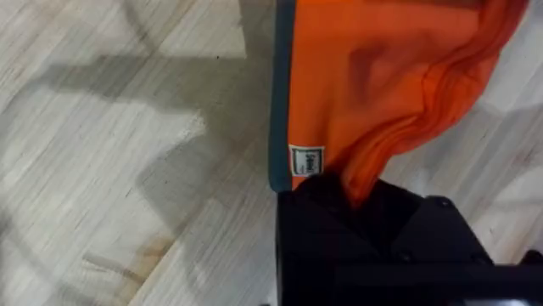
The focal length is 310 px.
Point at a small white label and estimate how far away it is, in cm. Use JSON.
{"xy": [306, 155], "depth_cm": 17.1}
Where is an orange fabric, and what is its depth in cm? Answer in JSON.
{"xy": [383, 93], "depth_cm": 14.7}
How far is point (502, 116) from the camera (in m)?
0.30
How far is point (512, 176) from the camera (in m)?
0.32
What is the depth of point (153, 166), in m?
0.22
